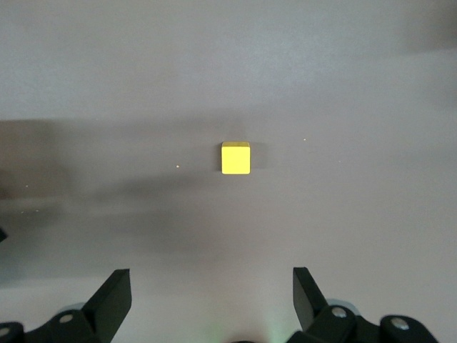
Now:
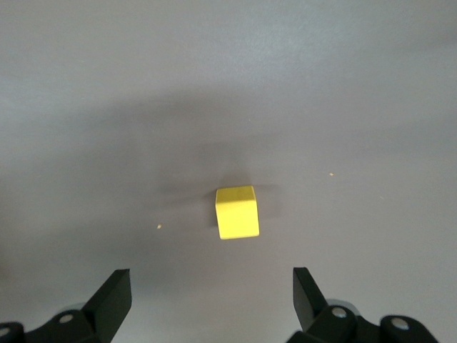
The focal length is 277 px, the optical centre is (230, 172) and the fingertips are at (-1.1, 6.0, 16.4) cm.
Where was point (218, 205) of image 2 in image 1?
[224, 147]
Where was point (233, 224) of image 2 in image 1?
[232, 163]
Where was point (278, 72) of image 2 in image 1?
[273, 62]
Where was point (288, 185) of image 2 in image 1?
[274, 144]
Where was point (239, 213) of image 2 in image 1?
[237, 154]
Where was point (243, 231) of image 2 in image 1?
[238, 169]
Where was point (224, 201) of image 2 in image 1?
[227, 146]
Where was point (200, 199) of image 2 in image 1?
[209, 148]
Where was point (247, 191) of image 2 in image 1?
[244, 143]
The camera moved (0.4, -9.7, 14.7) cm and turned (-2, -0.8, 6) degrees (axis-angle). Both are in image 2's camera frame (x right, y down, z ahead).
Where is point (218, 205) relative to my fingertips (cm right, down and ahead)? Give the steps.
Same point in image 1: (224, 147)
Lens distortion: small
With the camera's turn undone = (224, 147) rotated by (2, 0.8, -6) degrees = (225, 138)
Parallax in y = 138 - 205 = -67 px
Pixels from centre = 138 - 172 = -34 px
Depth = (focal length * move down - pixels from centre * move ahead) / parallax = (277 * (-9.7) - (-34) * 14.7) / (-67) = (-2686.9 - (-499.8)) / (-67) = -2187.1 / (-67) = 32.6 cm
Right of the camera = (x - centre x) * depth / focal length = (218 - 230) * 32.6 / 277 = -1.4 cm
Down from the camera = (y - centre y) * depth / focal length = (205 - 172) * 32.6 / 277 = 3.9 cm
Offset = (right, down, depth) - fingertips = (-1.4, 3.9, 32.6) - (-1.1, 6.0, 16.4) = (-0.3, -2.1, 16.2) cm
Is that point where the fingertips would close? no
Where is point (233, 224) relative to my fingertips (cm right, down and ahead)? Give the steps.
Same point in image 1: (232, 163)
Lens distortion: small
With the camera's turn undone = (232, 163) rotated by (2, 0.8, -6) degrees = (234, 153)
Parallax in y = 153 - 224 = -71 px
Pixels from centre = 153 - 172 = -19 px
Depth = (focal length * move down - pixels from centre * move ahead) / parallax = (277 * (-9.7) - (-19) * 14.7) / (-71) = (-2686.9 - (-279.3)) / (-71) = -2407.6 / (-71) = 33.9 cm
Right of the camera = (x - centre x) * depth / focal length = (233 - 230) * 33.9 / 277 = 0.4 cm
Down from the camera = (y - centre y) * depth / focal length = (224 - 172) * 33.9 / 277 = 6.4 cm
Offset = (right, down, depth) - fingertips = (0.4, 6.4, 33.9) - (-1.1, 6.0, 16.4) = (1.5, 0.4, 17.5) cm
Is that point where the fingertips would close? no
